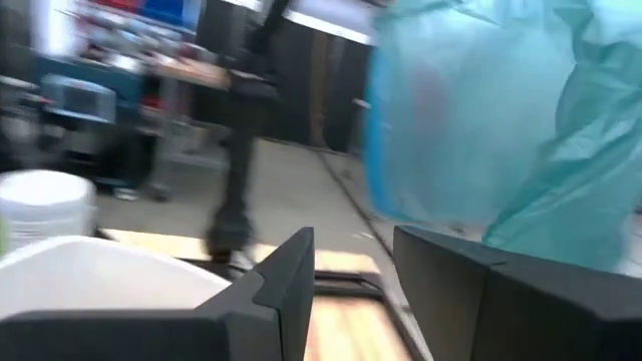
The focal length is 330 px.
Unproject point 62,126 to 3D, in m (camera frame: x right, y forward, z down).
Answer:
(-1.788, 2.216, -0.381)

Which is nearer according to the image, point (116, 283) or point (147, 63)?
point (116, 283)

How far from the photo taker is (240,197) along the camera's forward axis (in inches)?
22.32

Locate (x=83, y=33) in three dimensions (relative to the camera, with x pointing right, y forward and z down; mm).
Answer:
(-1580, 2131, -985)

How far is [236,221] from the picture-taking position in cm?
57.6

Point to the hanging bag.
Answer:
(471, 120)

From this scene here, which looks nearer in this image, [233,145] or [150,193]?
[233,145]

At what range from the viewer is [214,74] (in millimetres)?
2320

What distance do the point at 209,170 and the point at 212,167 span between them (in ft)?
0.288

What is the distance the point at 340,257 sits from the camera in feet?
2.903

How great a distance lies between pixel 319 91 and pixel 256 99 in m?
4.148

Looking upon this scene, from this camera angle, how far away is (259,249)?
0.827 meters

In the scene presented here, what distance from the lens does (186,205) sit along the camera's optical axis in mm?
2529

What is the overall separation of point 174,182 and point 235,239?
2.531 meters

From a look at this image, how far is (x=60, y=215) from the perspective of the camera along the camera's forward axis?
445mm

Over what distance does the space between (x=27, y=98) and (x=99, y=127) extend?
43.1 cm

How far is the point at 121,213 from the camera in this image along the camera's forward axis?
2.200 metres

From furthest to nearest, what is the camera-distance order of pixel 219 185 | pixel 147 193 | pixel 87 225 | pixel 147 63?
1. pixel 219 185
2. pixel 147 193
3. pixel 147 63
4. pixel 87 225
